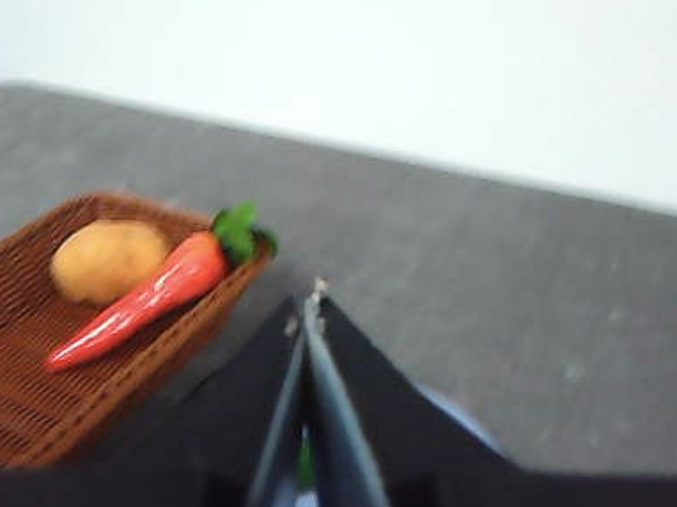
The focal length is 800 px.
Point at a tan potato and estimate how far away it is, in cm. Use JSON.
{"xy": [105, 257], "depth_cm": 59.4}
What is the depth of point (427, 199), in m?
0.810
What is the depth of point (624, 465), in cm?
49.0
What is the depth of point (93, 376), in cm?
55.1
